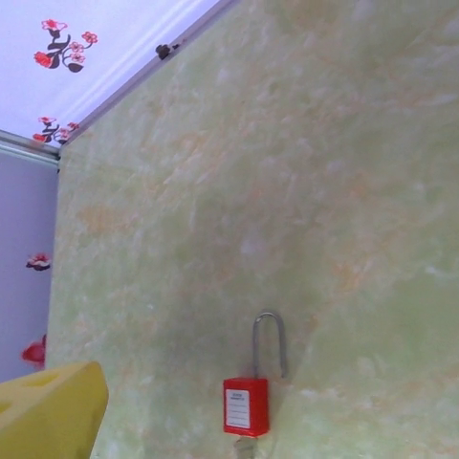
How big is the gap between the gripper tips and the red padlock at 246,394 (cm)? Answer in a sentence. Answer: From the fingertips, the distance to the red padlock at 246,394 comes to 25.7 cm.
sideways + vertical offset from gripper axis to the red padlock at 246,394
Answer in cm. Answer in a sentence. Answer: To center the red padlock at 246,394 on the tool axis, the gripper moves 3.5 cm to the left and 19.4 cm down.
